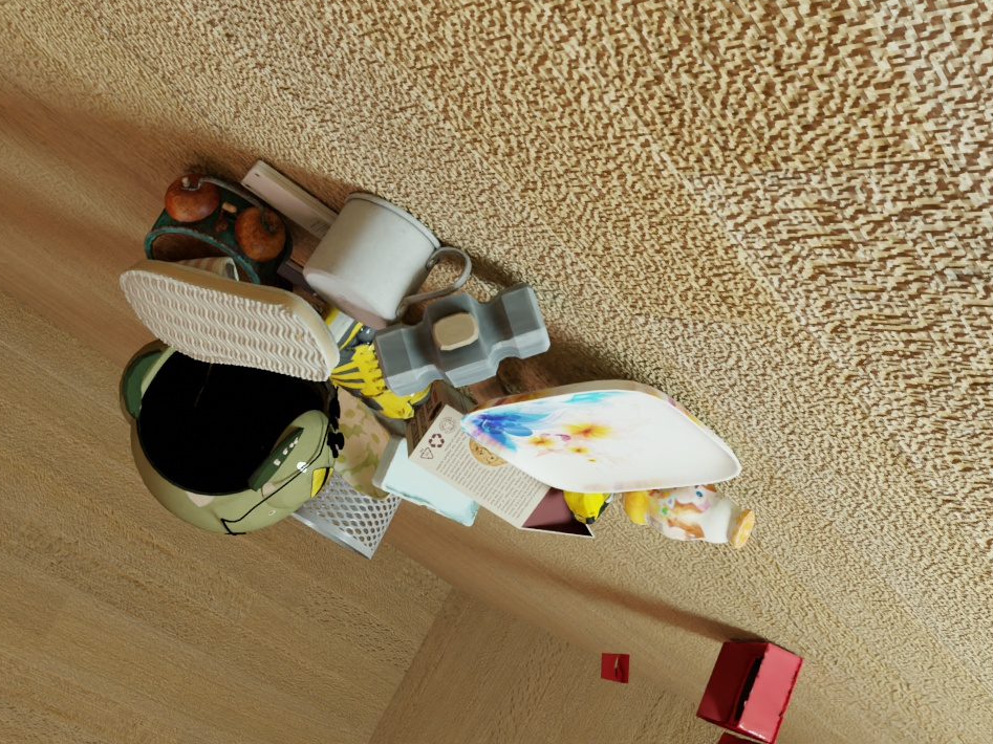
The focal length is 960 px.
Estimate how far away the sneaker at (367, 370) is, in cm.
86.1
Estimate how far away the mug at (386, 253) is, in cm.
69.9
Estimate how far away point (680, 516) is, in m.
0.821
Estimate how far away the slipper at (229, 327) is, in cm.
81.0
